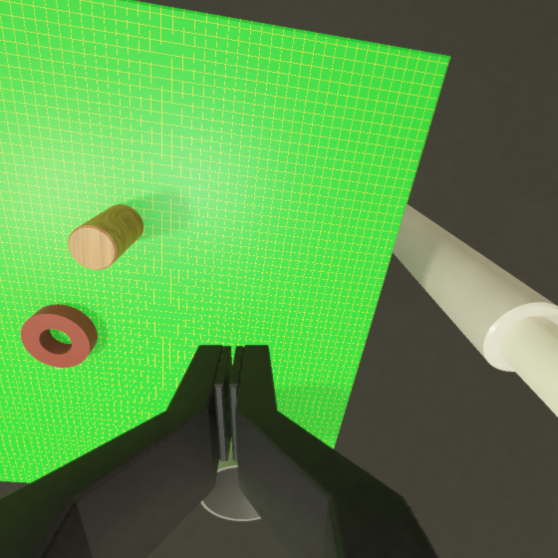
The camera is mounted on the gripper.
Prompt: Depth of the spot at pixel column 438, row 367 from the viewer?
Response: 147.9 centimetres

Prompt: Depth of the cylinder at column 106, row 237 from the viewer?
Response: 26.4 centimetres

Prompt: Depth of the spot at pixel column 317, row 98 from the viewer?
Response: 28.7 centimetres

